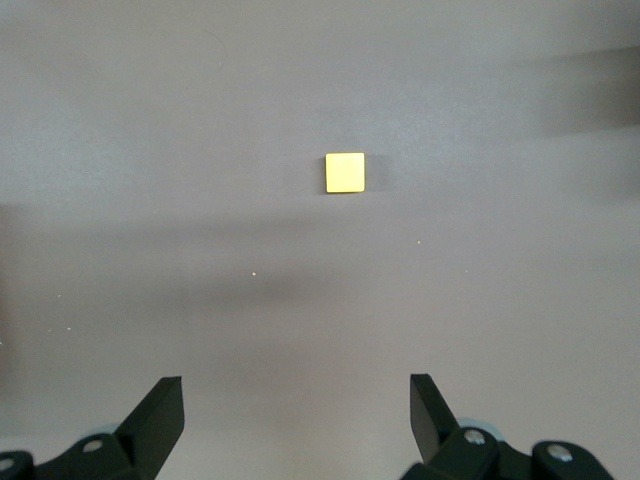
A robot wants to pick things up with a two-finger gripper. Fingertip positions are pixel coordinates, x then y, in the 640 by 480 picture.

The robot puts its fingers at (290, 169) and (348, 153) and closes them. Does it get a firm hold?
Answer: No

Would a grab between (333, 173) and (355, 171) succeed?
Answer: No

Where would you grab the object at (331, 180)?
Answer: [[319, 173], [370, 173]]

